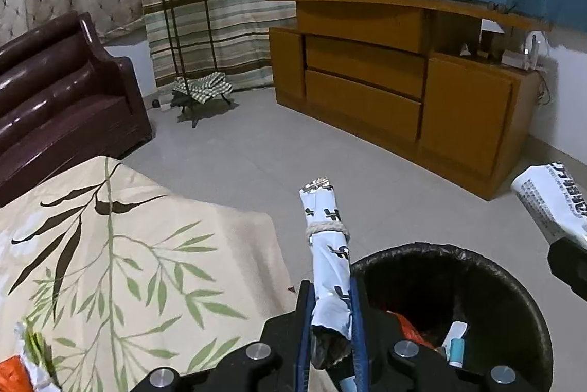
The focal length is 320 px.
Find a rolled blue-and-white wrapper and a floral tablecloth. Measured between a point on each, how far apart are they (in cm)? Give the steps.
Rolled blue-and-white wrapper: at (329, 257), depth ≈ 12.9 cm
Floral tablecloth: at (131, 257), depth ≈ 20.0 cm
Difference in the image plane ≈ 14.9 cm
Depth difference = 20.0 − 12.9 = 7.1 cm
Total distance = √(difference in the image plane² + depth difference²) = √(14.9² + 7.1²) = 16.5 cm
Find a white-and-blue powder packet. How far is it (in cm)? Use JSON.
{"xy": [558, 205], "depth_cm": 12.5}
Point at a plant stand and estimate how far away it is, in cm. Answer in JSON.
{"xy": [174, 27], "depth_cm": 147.1}
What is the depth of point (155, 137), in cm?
167.3
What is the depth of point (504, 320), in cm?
28.9
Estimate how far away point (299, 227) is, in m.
1.067
